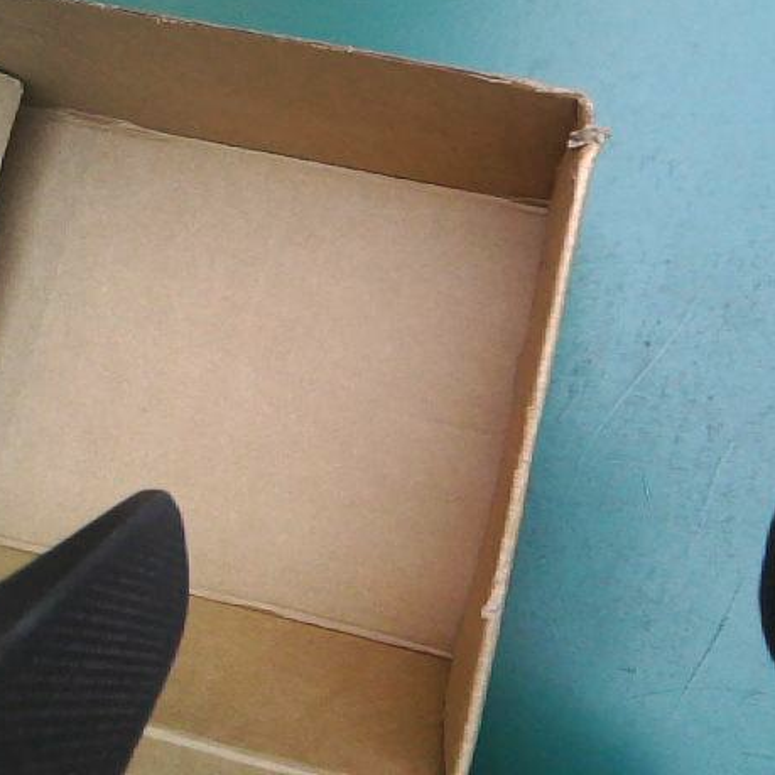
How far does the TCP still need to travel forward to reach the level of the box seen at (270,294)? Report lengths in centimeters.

21.5

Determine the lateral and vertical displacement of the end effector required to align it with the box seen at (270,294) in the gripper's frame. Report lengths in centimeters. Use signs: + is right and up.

-7.9, -3.2

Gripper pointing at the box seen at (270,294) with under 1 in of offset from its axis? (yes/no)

No

